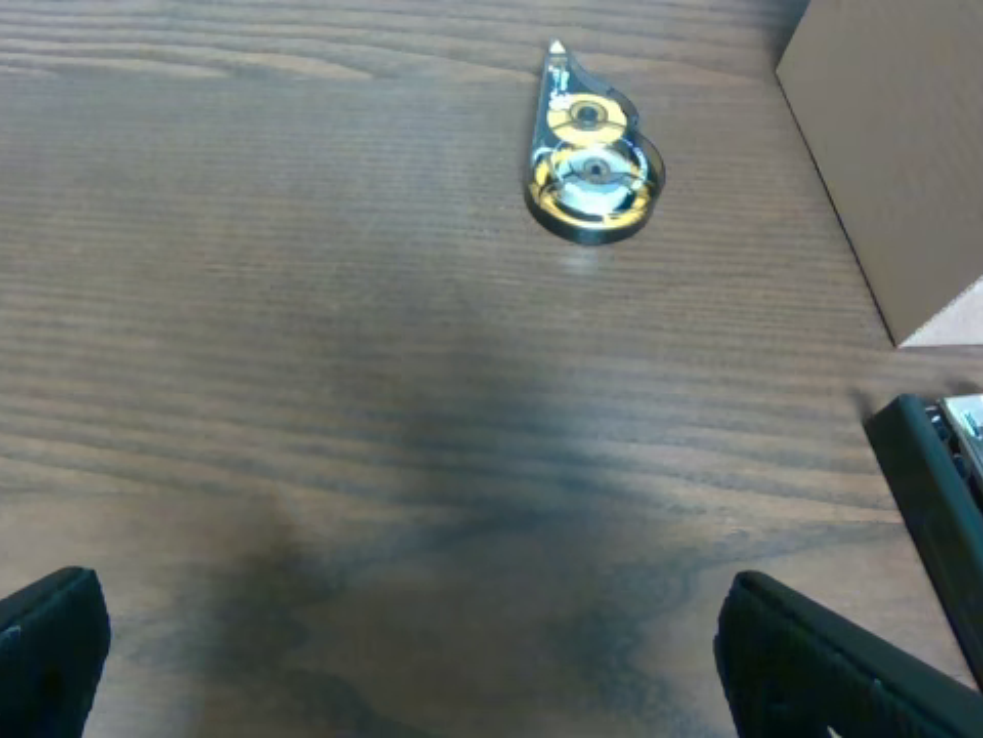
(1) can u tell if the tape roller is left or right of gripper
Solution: Right
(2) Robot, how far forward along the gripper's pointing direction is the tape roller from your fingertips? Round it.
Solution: 16 cm
